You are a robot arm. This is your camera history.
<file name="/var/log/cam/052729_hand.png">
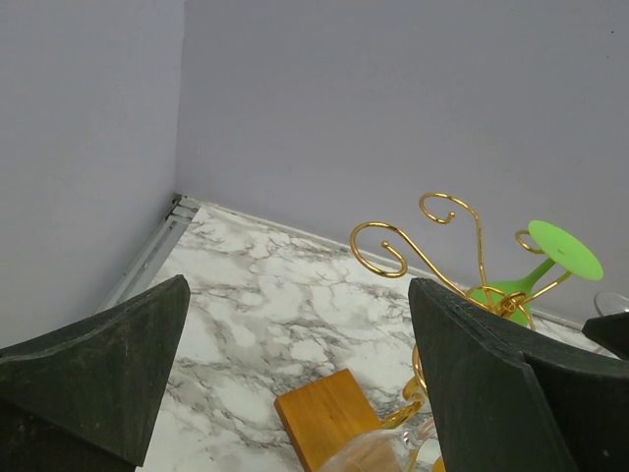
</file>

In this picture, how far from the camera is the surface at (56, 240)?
427 mm.
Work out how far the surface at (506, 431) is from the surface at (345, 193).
669 mm.
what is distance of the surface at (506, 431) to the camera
76 mm.
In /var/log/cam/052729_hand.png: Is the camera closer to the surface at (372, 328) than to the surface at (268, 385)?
No.
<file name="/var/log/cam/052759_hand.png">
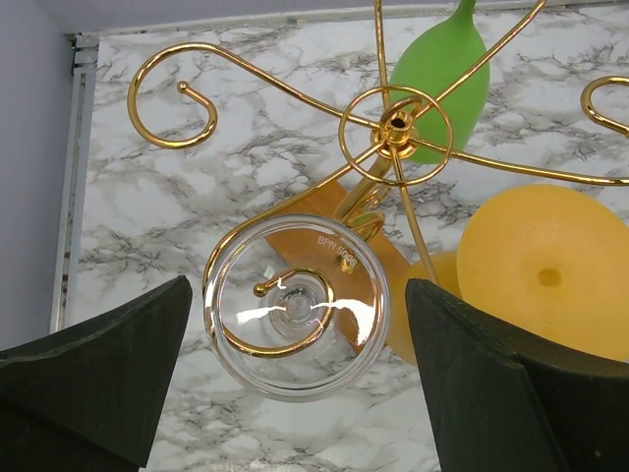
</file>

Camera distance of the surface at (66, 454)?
75 mm.
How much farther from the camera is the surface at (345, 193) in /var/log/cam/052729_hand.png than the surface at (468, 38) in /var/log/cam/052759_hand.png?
479 mm.
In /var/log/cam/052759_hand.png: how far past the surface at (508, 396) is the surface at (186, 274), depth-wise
425 mm.
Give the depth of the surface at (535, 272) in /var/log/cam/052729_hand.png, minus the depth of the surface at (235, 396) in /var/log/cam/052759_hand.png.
-80 mm.
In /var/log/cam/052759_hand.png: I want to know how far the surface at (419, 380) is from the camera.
463 mm.
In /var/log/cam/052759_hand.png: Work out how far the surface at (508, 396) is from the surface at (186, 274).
473 mm.
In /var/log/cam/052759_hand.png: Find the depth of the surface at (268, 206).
521 mm.
